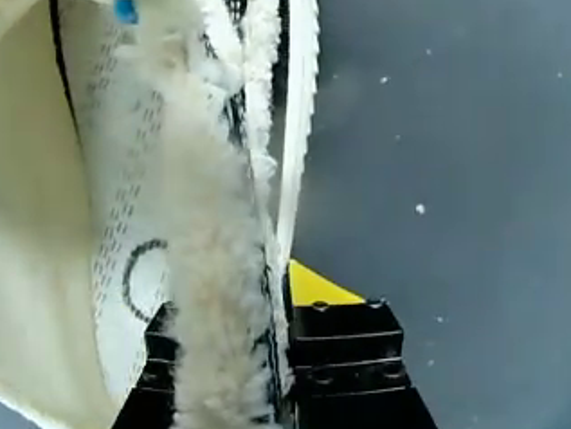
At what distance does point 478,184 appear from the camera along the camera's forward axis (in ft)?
0.424

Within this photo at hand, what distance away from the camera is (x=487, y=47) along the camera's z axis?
0.384ft

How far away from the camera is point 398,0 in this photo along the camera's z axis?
0.114 m

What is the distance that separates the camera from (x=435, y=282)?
13.9 centimetres

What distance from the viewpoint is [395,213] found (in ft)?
0.433

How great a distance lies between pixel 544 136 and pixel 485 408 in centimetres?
13.3

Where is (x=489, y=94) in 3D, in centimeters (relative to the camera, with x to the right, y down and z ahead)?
(7.6, -4.1, 12.1)

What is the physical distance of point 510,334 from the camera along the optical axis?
145 mm

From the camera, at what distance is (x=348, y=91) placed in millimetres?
122

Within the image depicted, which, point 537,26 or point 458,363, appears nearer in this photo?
point 537,26

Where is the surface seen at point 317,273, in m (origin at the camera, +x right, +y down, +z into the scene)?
(0.012, 0.021, 0.138)

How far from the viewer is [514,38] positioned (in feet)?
0.379

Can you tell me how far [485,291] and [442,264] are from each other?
0.026 meters

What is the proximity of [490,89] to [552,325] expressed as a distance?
11.7 centimetres

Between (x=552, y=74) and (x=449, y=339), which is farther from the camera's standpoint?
(x=449, y=339)

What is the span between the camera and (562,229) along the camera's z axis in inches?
5.27

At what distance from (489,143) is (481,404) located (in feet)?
0.421

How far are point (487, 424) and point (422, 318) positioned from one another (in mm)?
91

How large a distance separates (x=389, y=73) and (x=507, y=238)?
8.1 cm

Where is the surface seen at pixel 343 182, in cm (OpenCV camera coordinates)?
(2.0, -1.1, 12.9)
